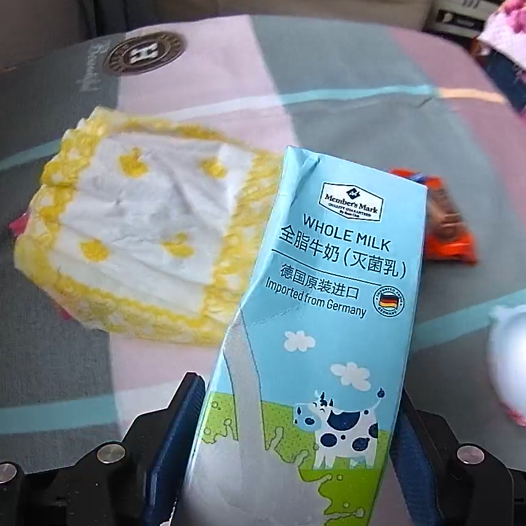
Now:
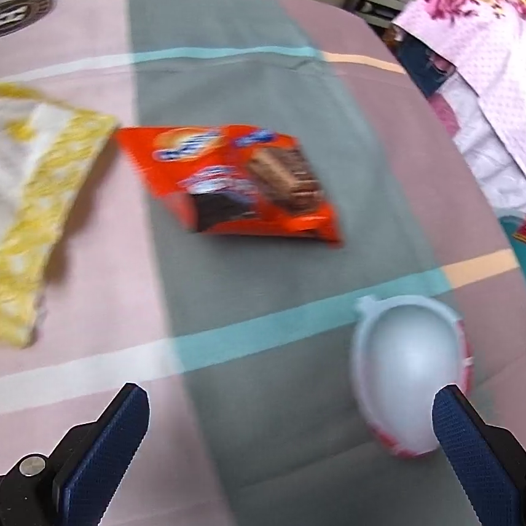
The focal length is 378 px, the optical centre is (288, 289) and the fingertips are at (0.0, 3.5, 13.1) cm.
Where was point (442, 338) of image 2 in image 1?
out of view
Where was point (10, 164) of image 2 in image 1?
[212, 198]
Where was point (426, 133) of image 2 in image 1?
out of view
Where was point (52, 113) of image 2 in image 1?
[235, 153]
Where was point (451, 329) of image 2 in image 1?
out of view
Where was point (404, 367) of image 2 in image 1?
out of view
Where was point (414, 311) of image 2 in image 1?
out of view
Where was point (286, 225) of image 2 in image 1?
[440, 251]
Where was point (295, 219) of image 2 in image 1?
[446, 245]
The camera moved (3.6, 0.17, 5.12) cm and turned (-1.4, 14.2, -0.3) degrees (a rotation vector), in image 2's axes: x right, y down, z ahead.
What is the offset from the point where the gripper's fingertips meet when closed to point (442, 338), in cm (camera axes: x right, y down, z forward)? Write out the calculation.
Match in image 1: out of view, so can't triangulate
Depth by eye ≈ 16.4 cm
Right of the camera ≈ 7.1 cm
Down from the camera ≈ 2.3 cm
From the fingertips = (right, down, depth) - fingertips = (7.1, 2.3, 16.4) - (0.0, 3.5, 13.1) = (7.1, -1.2, 3.3) cm
Between the fingers? no
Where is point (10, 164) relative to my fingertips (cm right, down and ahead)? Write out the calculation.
Match in image 1: (212, 198)
Lens distortion: too large to triangulate
Depth by eye ≈ 12.7 cm
Right of the camera ≈ -12.3 cm
Down from the camera ≈ -5.5 cm
From the fingertips = (right, down, depth) - fingertips = (-12.3, -5.5, 12.7) - (0.0, 3.5, 13.1) = (-12.3, -9.0, -0.4) cm
Between the fingers? no
